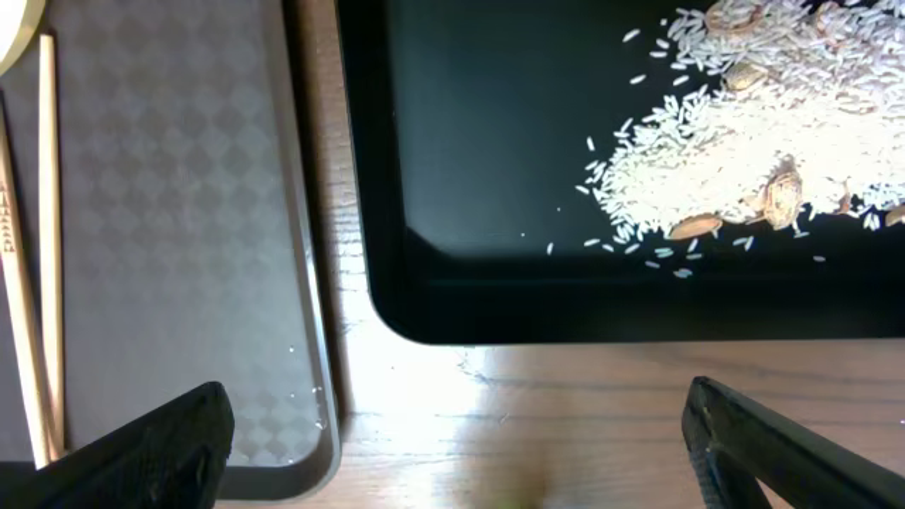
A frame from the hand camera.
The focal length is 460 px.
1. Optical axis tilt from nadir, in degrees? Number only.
22
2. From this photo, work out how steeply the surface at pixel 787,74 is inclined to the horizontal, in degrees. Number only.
9
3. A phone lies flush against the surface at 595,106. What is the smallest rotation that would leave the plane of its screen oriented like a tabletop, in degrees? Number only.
2
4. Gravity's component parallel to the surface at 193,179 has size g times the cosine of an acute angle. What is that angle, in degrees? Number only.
89
